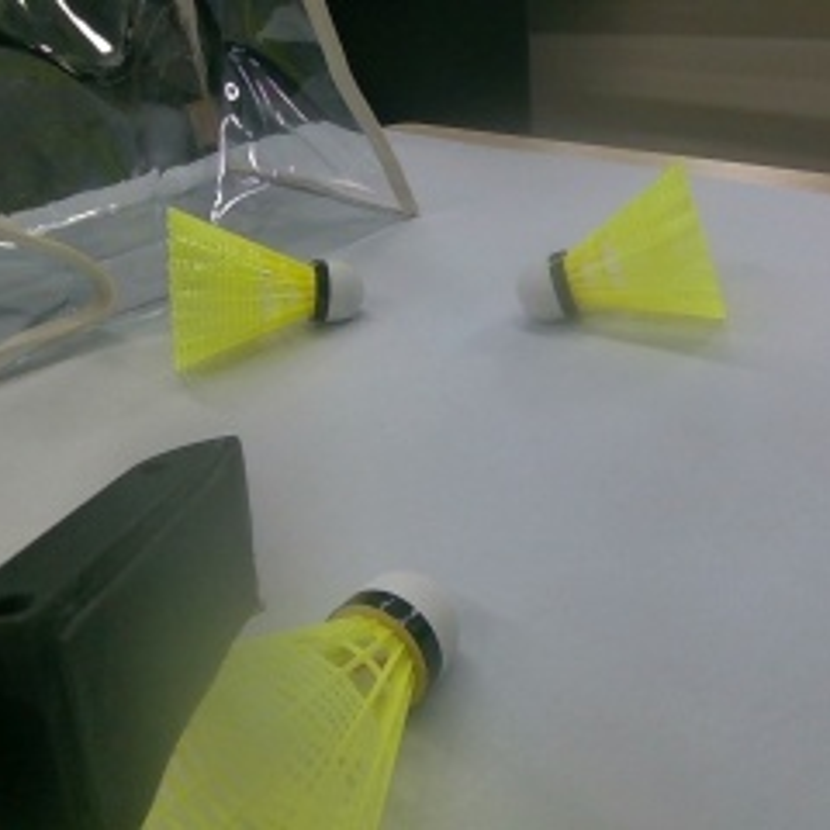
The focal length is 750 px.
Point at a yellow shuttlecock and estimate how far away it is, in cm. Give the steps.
Location: (243, 288)
Edges: (171, 290), (361, 290)
Size in pixels = 361 - 171 = 190 px
Physical size ~ 7.5 cm
Depth = focal length * physical size / size in pixels = 750 * 7.5 / 190 = 29.6 cm
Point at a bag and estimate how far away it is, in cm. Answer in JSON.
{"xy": [164, 119], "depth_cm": 35.5}
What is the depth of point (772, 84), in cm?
144.1
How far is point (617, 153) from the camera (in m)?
0.588
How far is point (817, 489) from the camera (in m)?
0.216
